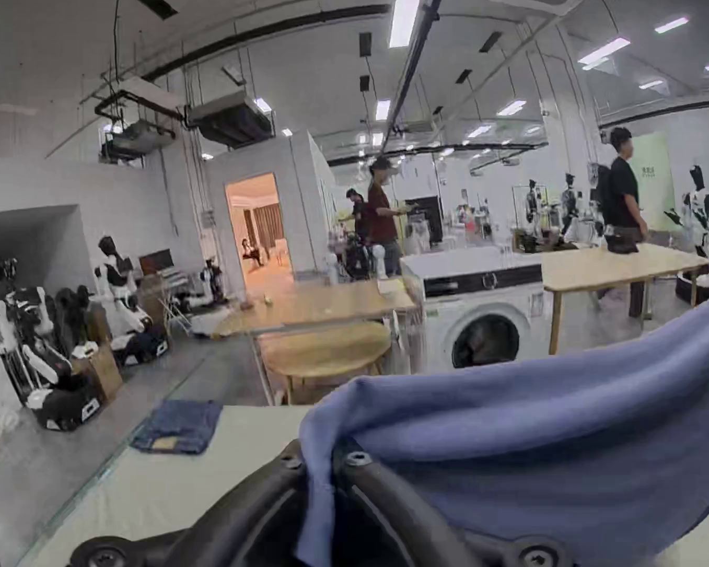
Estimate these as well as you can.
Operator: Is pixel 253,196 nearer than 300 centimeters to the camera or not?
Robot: no
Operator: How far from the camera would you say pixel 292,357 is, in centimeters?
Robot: 159.6 centimeters
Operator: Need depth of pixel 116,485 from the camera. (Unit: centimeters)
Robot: 48.7 centimeters
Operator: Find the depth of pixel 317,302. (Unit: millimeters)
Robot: 1508 millimeters
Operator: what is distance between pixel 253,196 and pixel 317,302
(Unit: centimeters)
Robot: 548.7 centimeters
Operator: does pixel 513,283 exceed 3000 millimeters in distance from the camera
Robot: no
